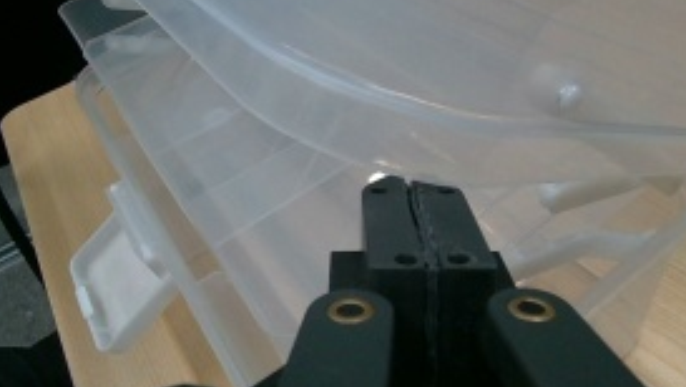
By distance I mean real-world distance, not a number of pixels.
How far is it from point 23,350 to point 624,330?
42.2cm

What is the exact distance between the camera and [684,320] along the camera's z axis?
26.5 centimetres

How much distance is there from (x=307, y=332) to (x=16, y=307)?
1393 millimetres

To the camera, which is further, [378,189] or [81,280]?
[81,280]

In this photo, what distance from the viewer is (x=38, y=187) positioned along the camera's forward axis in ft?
1.484

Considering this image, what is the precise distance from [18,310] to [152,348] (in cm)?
110.4

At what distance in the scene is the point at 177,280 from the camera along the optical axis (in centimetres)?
21.8

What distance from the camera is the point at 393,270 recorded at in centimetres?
7.9

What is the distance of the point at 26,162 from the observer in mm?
482

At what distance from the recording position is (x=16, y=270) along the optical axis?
131.2 cm

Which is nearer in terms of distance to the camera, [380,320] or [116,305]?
[380,320]

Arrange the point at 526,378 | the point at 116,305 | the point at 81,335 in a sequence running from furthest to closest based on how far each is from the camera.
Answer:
the point at 81,335, the point at 116,305, the point at 526,378

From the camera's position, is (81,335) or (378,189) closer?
(378,189)

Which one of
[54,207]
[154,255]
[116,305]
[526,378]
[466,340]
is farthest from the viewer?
[54,207]

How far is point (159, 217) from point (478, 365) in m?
0.203

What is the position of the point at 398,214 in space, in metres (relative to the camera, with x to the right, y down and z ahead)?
(0.010, 0.004, 0.095)

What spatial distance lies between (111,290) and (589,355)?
0.248 metres

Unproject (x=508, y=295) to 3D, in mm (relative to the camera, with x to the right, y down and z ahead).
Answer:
(22, 14, 73)

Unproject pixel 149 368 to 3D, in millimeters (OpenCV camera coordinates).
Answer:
(-107, 97, 310)

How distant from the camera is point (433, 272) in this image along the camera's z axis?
0.262 ft

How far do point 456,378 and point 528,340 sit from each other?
0.020 meters

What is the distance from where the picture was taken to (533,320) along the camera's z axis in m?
0.067

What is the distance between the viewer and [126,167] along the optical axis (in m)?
0.290
